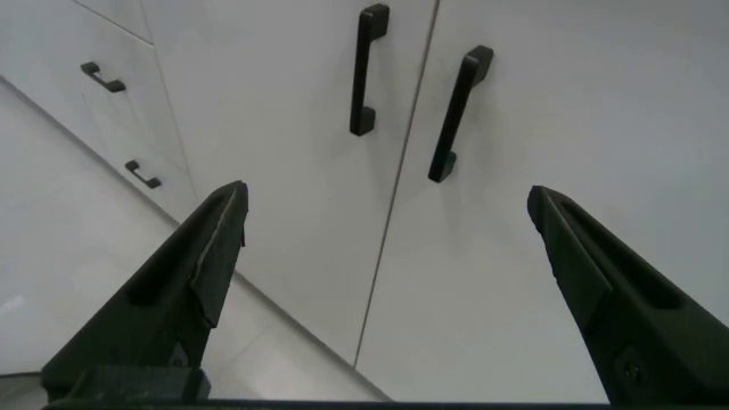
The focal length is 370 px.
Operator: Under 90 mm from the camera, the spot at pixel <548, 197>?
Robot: no
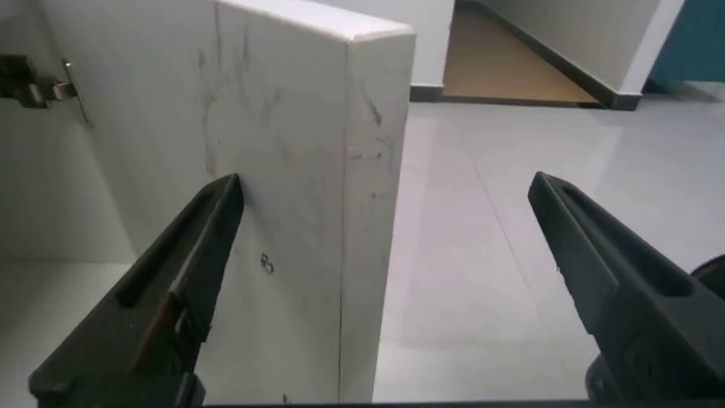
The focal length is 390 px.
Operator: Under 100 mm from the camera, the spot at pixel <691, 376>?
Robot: yes
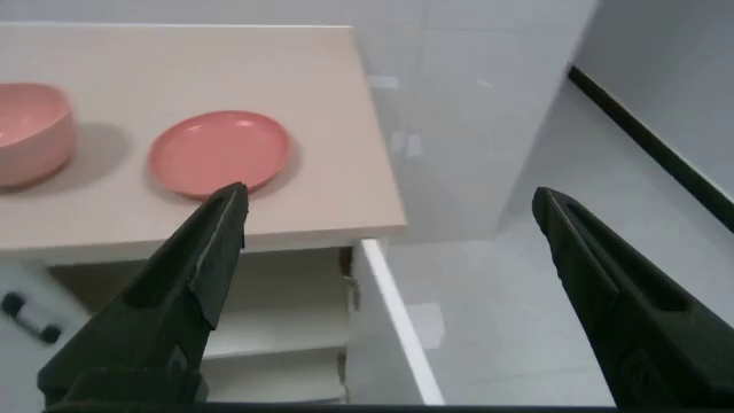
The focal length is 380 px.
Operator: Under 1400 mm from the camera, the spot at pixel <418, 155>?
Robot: yes
